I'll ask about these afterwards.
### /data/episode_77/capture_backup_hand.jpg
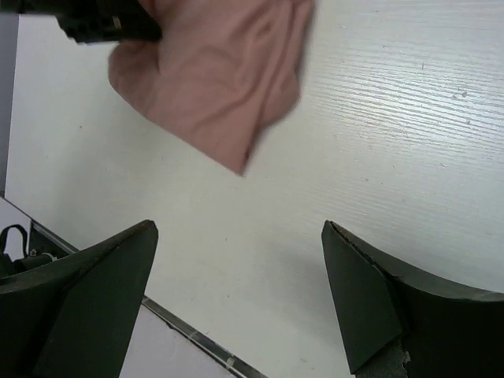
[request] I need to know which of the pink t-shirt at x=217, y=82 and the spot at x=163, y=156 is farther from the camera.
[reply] the spot at x=163, y=156
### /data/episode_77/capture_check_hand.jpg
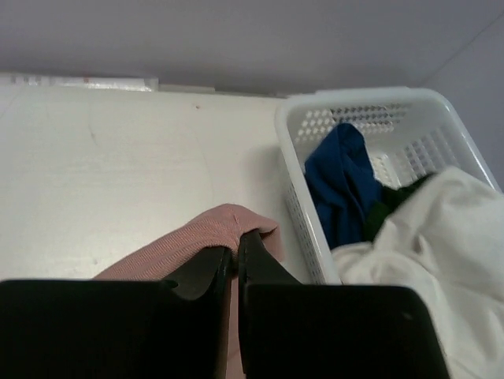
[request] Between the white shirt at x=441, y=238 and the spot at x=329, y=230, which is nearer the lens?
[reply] the white shirt at x=441, y=238
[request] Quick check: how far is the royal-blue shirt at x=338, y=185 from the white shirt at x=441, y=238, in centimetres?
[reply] 10.4cm
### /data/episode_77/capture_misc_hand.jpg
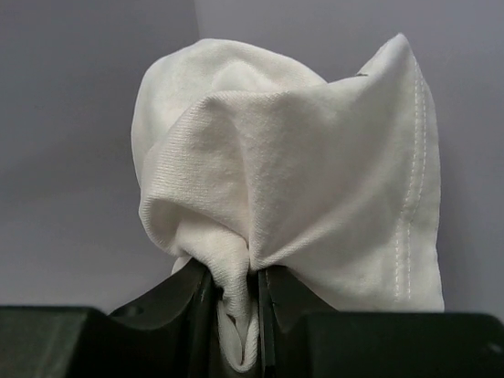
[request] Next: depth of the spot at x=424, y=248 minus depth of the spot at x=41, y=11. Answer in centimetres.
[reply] -16.8cm
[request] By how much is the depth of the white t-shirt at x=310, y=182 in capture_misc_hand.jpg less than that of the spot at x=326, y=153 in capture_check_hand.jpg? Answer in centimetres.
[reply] 21.9cm
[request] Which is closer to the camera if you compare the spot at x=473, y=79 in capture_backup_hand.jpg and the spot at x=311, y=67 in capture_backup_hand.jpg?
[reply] the spot at x=473, y=79 in capture_backup_hand.jpg
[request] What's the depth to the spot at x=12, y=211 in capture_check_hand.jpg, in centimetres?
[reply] 30.2cm
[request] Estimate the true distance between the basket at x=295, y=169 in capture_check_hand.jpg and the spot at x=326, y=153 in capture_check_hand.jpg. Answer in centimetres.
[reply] 6.0cm
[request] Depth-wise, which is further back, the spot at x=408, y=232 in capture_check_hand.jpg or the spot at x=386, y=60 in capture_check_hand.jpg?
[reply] the spot at x=386, y=60 in capture_check_hand.jpg
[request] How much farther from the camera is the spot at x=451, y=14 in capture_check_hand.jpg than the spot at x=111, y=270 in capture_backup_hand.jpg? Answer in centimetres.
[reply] 27.5cm
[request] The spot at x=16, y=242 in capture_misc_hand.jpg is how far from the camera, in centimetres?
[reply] 46.6cm
